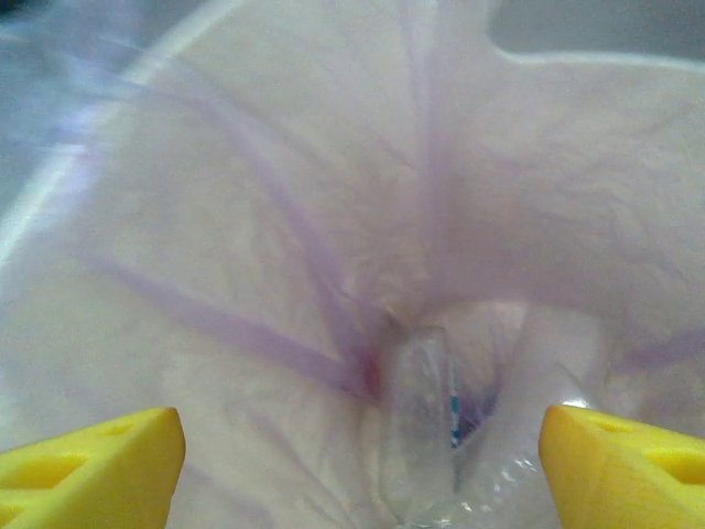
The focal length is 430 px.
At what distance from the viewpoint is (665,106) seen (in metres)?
0.14

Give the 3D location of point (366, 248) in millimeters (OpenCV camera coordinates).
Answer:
(6, -11, 231)

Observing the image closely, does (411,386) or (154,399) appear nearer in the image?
(154,399)

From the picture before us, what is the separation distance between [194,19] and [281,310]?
0.13m

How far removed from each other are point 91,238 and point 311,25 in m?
0.09

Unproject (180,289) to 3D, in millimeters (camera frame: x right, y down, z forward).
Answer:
(-62, 7, 152)

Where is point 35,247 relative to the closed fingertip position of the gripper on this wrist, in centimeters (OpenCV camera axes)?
(-8.1, -4.0, 1.3)

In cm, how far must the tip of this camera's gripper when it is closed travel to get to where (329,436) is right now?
20.8

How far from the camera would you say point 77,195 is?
11.0 cm

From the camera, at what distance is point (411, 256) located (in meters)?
0.26

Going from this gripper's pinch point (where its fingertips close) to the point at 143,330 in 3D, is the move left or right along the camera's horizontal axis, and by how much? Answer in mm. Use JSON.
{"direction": "left", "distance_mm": 71}

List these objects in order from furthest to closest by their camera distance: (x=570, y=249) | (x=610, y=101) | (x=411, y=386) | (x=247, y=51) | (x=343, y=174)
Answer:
(x=411, y=386) > (x=570, y=249) > (x=343, y=174) > (x=610, y=101) > (x=247, y=51)

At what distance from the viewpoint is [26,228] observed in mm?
104

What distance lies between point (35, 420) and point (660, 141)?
21.3cm

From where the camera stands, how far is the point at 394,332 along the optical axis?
0.33m

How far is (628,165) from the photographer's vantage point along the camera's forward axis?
0.17 meters

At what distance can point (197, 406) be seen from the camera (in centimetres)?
17.1

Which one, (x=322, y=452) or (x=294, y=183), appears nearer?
(x=294, y=183)

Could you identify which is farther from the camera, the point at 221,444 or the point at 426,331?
the point at 426,331

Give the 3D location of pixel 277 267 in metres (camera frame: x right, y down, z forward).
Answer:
(-0.035, -0.001, 0.195)

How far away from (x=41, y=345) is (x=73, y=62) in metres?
0.07

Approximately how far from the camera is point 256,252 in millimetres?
181

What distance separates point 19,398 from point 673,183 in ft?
0.74

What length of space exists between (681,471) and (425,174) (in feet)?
0.48

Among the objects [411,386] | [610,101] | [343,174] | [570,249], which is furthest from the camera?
[411,386]

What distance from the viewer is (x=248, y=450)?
0.659 ft

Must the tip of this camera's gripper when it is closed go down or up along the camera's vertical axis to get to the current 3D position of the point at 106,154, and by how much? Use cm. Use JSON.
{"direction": "up", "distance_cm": 6.5}
